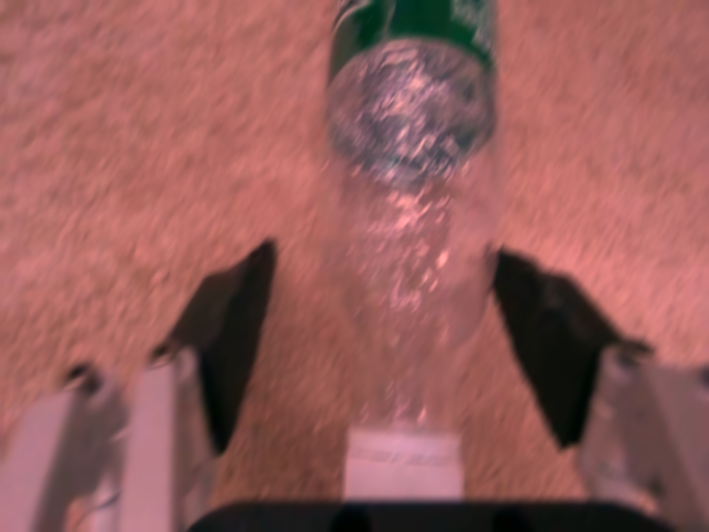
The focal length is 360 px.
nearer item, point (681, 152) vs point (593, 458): Point (593, 458).
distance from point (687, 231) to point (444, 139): 16 cm.
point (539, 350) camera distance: 10 cm.
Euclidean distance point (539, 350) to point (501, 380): 5 cm.
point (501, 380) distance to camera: 14 cm.
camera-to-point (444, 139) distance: 10 cm.
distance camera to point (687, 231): 18 cm.
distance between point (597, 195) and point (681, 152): 6 cm.
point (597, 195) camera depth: 18 cm.
